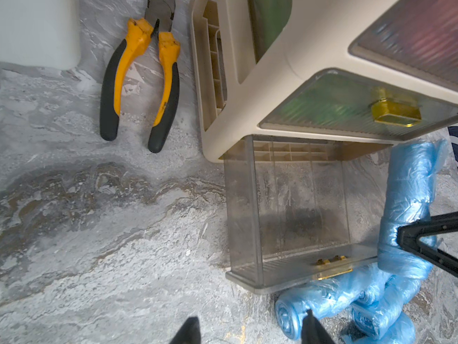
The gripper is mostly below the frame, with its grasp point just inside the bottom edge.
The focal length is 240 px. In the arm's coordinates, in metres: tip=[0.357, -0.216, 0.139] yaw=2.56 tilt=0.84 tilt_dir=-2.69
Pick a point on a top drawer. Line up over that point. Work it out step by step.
Top drawer: at (450, 41)
Going straight down, the gripper lands at: (180, 291)
Gap right in the image ≈ 0.065 m
Gap up in the image ≈ 0.112 m
Image right, in the arm's axes = (cos(yaw), sin(yaw)) = (cos(2.56), sin(2.56)) = (-0.836, 0.549)
Image up, in the arm's axes = (-sin(yaw), cos(yaw)) = (-0.549, -0.836)
Move = gap right × image right + gap up × image up = 0.065 × (-0.836, 0.549) + 0.112 × (-0.549, -0.836) = (-0.116, -0.058) m
Goal = tip + move = (0.357, -0.216) + (-0.116, -0.058) = (0.241, -0.274) m
Length of the move = √((-0.116)² + (-0.058)²) = 0.130 m
Already lined up (within 0.02 m)? 0.130 ≥ 0.02, so no
